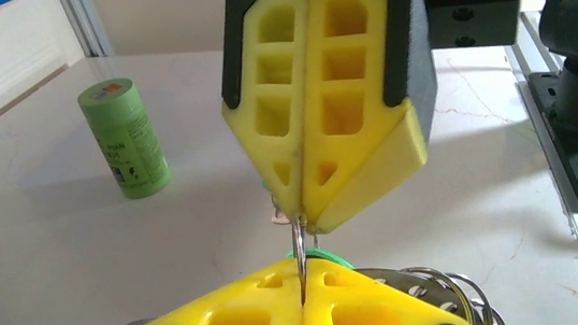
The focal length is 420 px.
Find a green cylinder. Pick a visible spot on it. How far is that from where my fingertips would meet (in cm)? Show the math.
Where the fingertips would meet: pixel (305, 282), depth ≈ 9.4 cm
Green cylinder: pixel (115, 112), depth ≈ 35.9 cm
Forward = object depth − fingertip depth = 35.9 − 9.4 = 26.5 cm
Right of the fingertips ≈ -15.7 cm
Down from the fingertips ≈ -4.6 cm
Distance = √(forward² + right² + down²) = √(26.5² + (-15.7)² + (-4.6)²) = 31.1 cm
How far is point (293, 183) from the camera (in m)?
0.104
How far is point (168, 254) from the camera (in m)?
0.343
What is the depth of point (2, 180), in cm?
47.3
